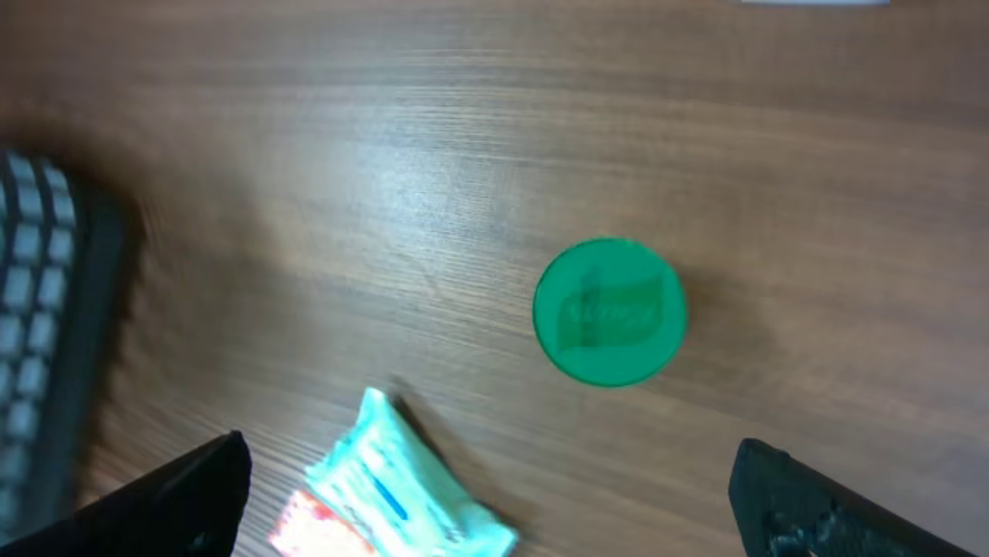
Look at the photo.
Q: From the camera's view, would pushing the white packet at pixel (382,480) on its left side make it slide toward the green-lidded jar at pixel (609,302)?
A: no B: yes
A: B
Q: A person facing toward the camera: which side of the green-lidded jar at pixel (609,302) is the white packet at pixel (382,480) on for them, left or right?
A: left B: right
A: B
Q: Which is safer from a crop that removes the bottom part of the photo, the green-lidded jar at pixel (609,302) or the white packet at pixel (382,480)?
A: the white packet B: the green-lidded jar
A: B
